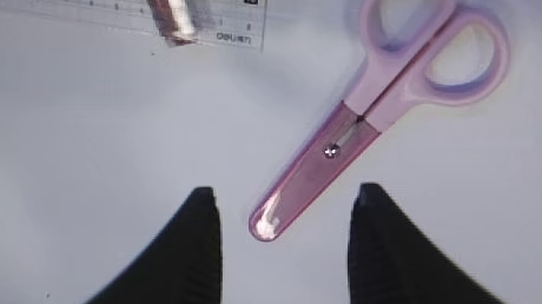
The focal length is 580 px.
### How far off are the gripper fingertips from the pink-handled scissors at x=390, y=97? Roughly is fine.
4 inches.

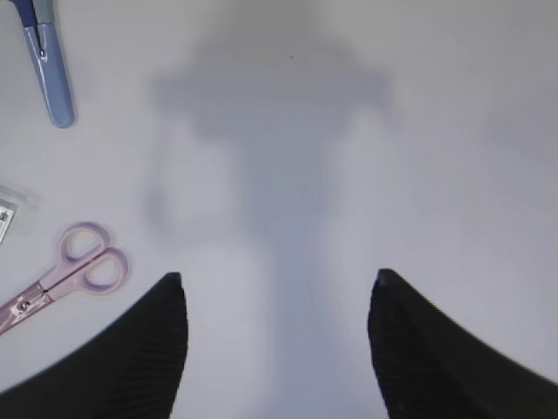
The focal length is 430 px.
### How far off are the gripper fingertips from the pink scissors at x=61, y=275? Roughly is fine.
9 inches.

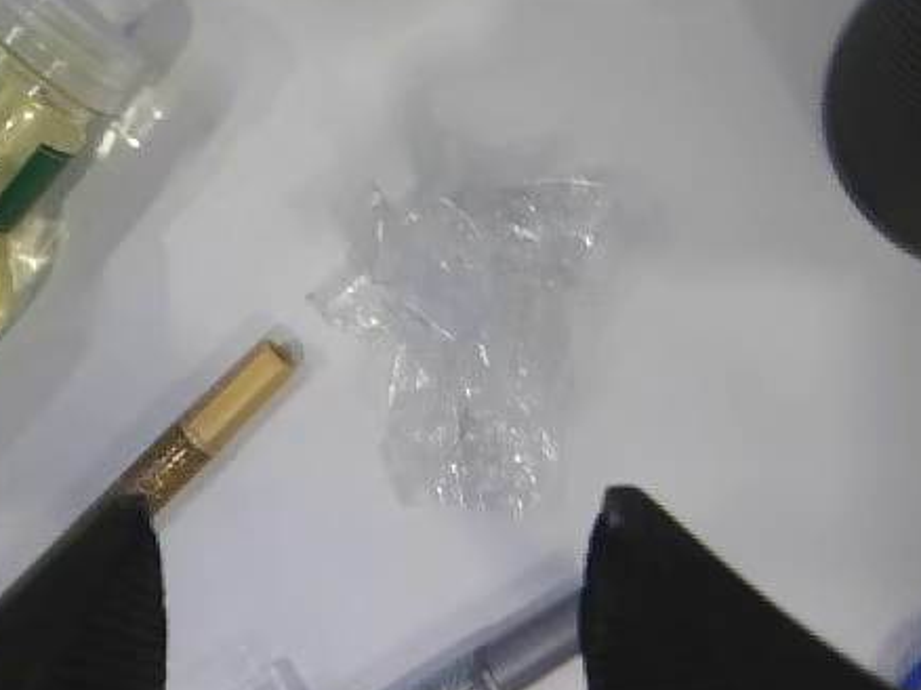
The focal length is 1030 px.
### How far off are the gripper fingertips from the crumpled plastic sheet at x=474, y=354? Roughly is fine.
6 inches.

